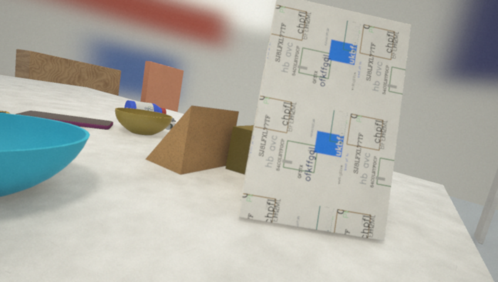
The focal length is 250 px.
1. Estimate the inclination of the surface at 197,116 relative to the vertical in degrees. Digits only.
0
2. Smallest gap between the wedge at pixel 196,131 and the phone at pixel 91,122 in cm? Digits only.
19
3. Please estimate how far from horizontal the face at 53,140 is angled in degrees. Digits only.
60
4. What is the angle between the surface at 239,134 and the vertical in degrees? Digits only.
0
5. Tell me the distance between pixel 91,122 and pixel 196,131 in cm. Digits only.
29
